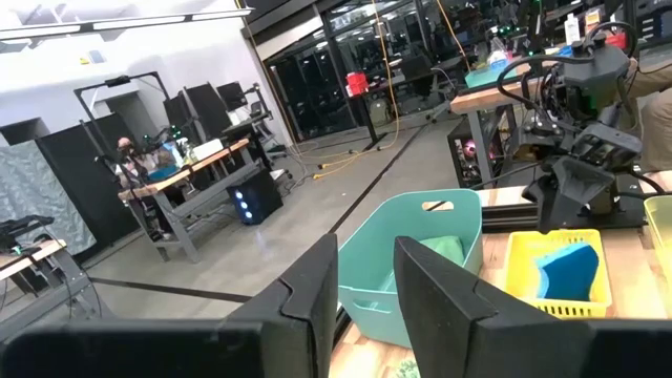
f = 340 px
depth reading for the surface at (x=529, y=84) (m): 1.61
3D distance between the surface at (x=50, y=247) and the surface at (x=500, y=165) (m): 3.00
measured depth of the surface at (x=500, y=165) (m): 2.16
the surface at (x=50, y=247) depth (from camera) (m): 2.24
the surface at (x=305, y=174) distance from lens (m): 4.78
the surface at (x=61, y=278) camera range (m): 2.40
